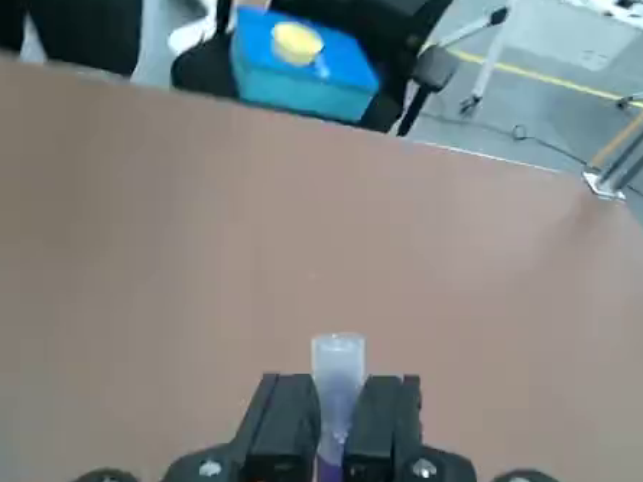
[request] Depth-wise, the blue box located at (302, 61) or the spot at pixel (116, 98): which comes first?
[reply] spot at pixel (116, 98)
